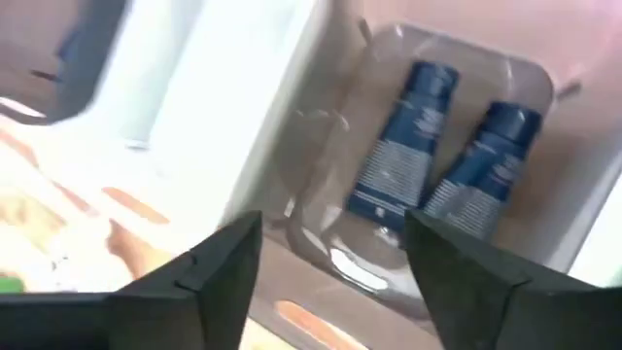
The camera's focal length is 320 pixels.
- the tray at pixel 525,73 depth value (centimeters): 19
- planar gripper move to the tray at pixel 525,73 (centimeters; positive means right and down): 12, -5
